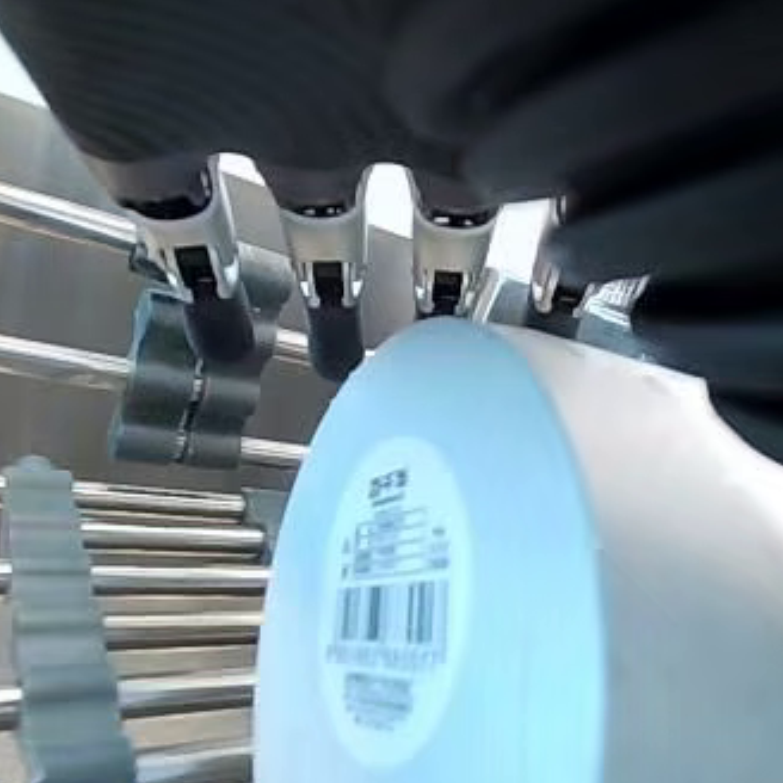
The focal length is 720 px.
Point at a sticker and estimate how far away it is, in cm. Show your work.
Location: (395, 586)
Edges: (389, 765), (401, 439)
Span in pixels = √((401 − 389)² + (765 − 439)²) = 326 px
Actual span ≈ 4.1 cm
Depth = focal length × actual span ÷ span in pixels = 720 × 4.1 ÷ 326 = 9.1 cm
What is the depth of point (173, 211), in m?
0.11
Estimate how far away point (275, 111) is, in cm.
7.7
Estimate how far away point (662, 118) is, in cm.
5.7
